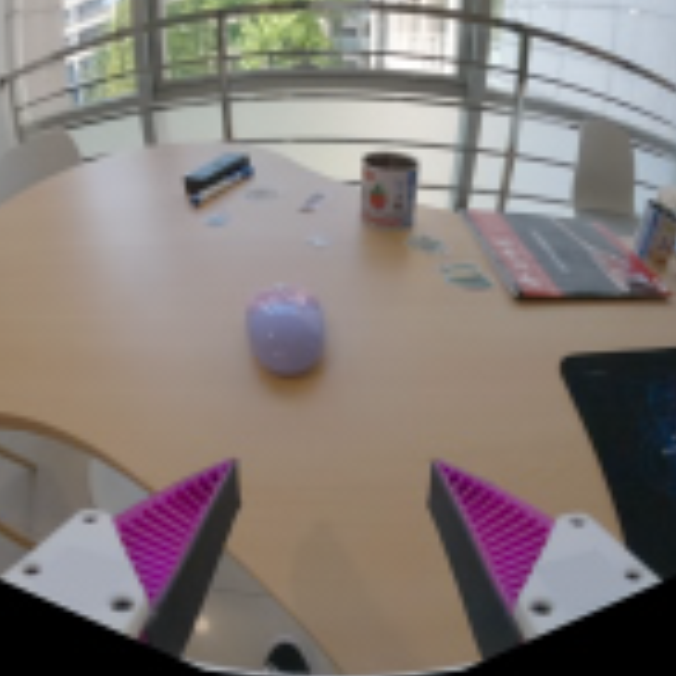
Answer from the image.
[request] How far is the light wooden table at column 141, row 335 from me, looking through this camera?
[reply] 35.1 centimeters.
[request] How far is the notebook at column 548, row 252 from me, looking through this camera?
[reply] 46.8 centimeters.
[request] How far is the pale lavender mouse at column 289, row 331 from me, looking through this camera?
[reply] 31.2 centimeters.
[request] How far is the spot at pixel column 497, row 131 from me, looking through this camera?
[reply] 161.1 centimeters.
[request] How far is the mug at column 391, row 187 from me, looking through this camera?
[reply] 46.3 centimeters.
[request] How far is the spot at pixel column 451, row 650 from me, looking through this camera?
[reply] 16.7 centimeters.
